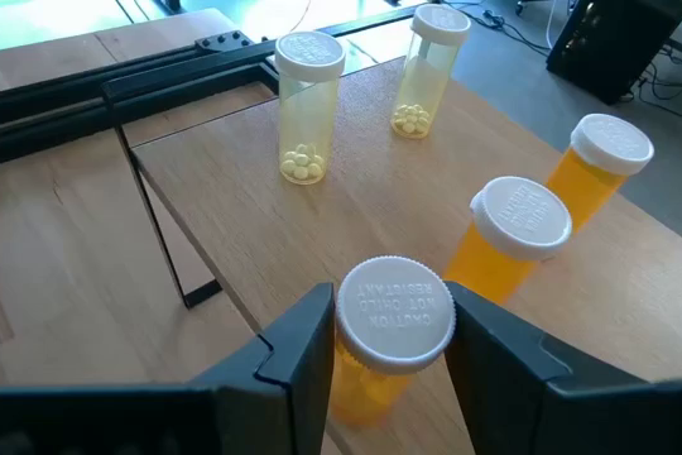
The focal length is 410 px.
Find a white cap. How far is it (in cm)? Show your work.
Position in the image: (394, 310)
Edge pixels: (336, 315), (455, 315)
Apparent span = 455 - 336 = 119 px
Physical span ≈ 2.6 cm
Depth = focal length · physical span / apparent span = 410 · 2.6 / 119 = 9.0 cm
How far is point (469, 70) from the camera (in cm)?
225.5
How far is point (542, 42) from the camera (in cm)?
260.7
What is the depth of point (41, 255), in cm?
30.5
